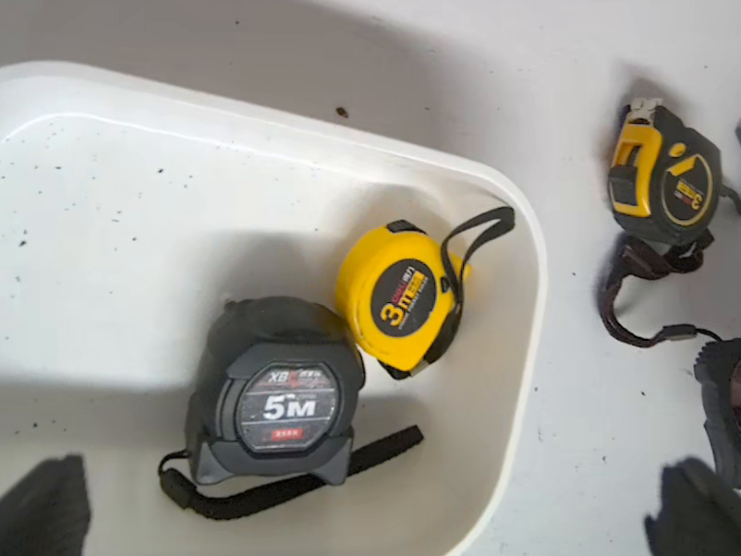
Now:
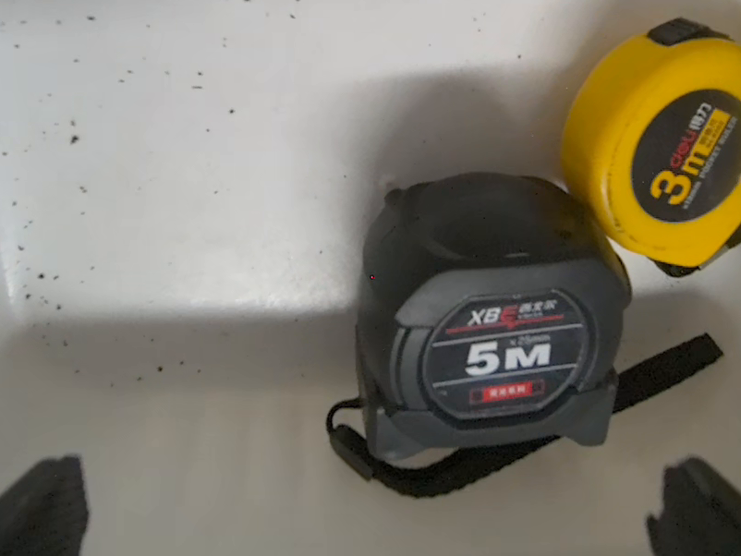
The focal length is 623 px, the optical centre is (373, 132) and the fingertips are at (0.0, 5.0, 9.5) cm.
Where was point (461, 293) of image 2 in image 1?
[267, 358]
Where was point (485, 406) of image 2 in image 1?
[272, 443]
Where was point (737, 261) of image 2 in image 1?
[433, 374]
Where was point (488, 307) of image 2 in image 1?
[281, 370]
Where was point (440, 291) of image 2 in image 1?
[254, 356]
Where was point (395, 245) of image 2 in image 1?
[229, 331]
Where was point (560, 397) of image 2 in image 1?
[318, 440]
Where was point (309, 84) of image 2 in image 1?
[187, 228]
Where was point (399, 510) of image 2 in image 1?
[205, 528]
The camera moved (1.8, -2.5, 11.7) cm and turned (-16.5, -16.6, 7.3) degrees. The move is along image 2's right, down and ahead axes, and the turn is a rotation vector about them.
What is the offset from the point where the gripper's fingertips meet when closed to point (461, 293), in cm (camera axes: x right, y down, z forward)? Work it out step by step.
In image 1: (267, 358)
Lens distortion: small, but non-square pixels can throw off triangulation
Depth by eye ≈ 14.3 cm
Right of the camera ≈ 2.0 cm
Down from the camera ≈ 3.5 cm
Offset = (right, down, depth) - fingertips = (2.0, 3.5, 14.3) - (0.0, 5.0, 9.5) = (2.0, -1.5, 4.8) cm
Between the fingers? no
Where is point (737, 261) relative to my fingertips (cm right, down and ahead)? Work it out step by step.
In image 1: (433, 374)
Lens distortion: small
Without the rotation = (433, 374) rotated by (16.5, 16.6, -7.3) degrees = (636, 172)
Parallax in x = 636 - 737 = -101 px
Pixels from centre = 636 - 373 = 263 px
Depth = (focal length × move right - pixels from centre × move ahead) / parallax = (623 × 1.8 - 263 × 11.7) / (-101) = (1121.4 - 3077.1) / (-101) = -1955.7 / (-101) = 19.4 cm
Right of the camera ≈ 11.4 cm
Down from the camera ≈ 3.8 cm
Offset = (right, down, depth) - fingertips = (11.4, 3.8, 19.4) - (0.0, 5.0, 9.5) = (11.4, -1.2, 9.9) cm
Between the fingers? no
